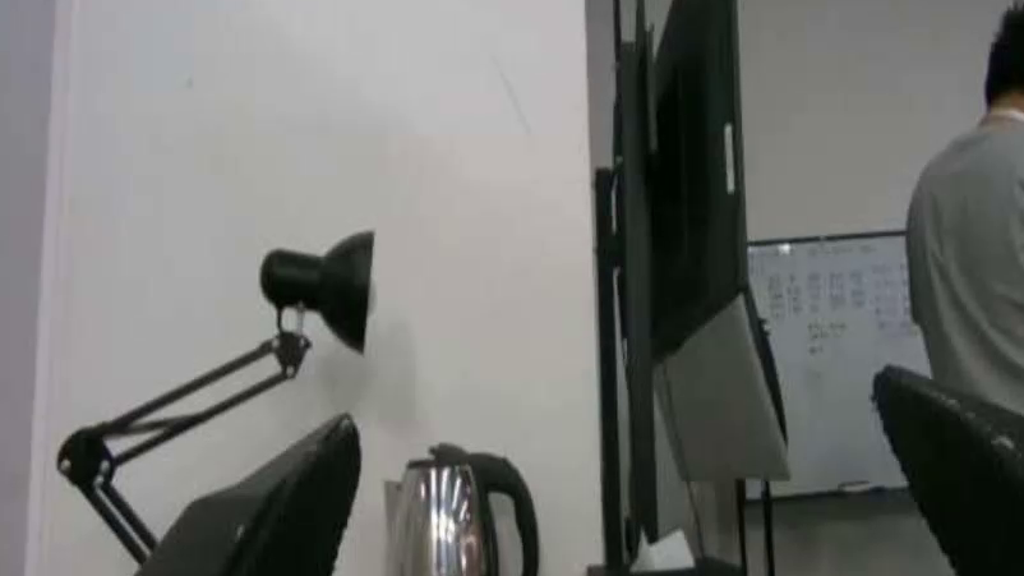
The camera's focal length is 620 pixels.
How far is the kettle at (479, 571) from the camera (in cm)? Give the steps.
Physical size: about 20.1 cm
Edges: (387, 567), (537, 574)
Apparent size = sqrt((537 - 387)^2 + (574 - 567)^2) = 150 px
Distance from the camera = focal length * physical size / apparent size = 620 * 20.1 / 150 = 83.1 cm
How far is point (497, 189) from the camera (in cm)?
98.3
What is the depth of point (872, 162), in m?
3.07
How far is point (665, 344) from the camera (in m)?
1.28
